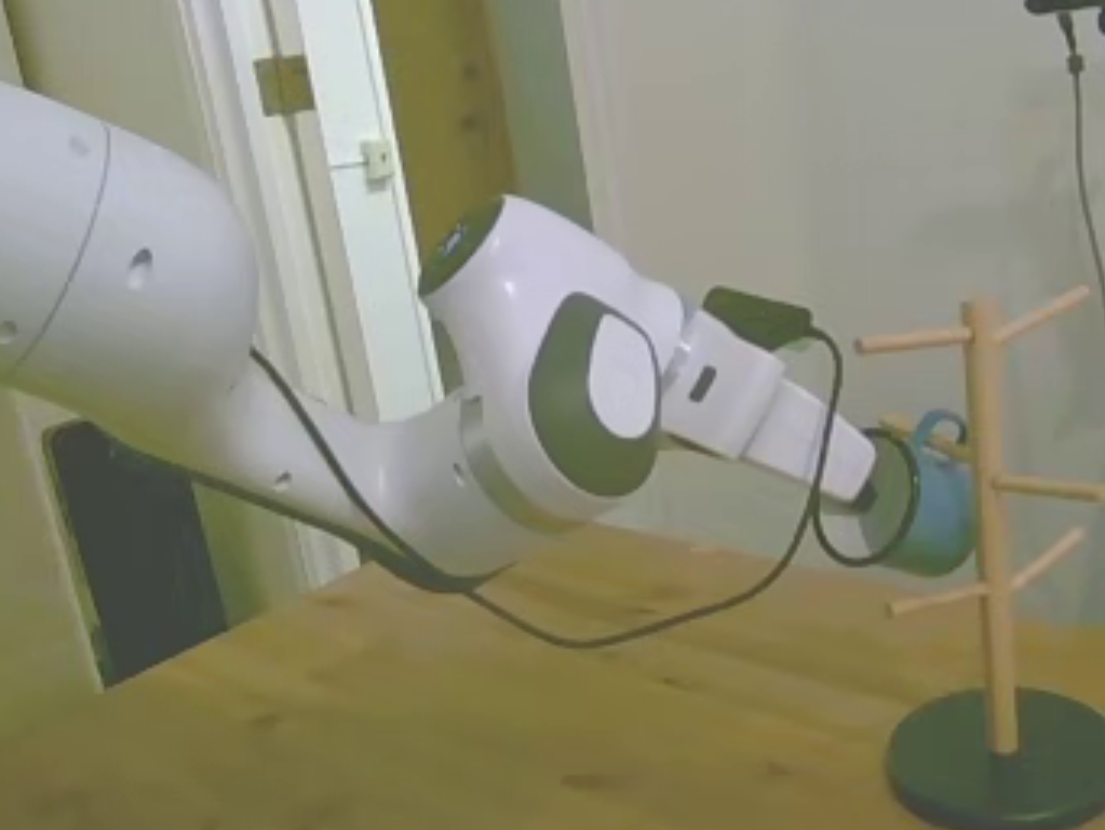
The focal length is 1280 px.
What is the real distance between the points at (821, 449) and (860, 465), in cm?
2.9
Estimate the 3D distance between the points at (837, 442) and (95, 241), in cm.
40.1
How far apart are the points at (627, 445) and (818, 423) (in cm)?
13.0
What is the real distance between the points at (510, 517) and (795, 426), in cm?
16.8
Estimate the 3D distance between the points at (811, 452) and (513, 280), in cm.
19.2
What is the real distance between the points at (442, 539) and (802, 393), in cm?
21.0
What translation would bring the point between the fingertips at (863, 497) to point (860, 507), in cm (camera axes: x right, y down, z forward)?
-0.4, 0.5, -1.0
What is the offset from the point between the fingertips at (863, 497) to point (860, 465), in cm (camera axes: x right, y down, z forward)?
-2.1, -3.4, -14.2
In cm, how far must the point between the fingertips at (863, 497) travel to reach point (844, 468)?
15.4
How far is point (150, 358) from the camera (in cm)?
48.9
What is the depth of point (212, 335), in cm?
50.2
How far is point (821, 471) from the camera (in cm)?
71.3
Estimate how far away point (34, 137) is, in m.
0.460
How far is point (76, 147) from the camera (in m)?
0.471
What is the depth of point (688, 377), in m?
0.718
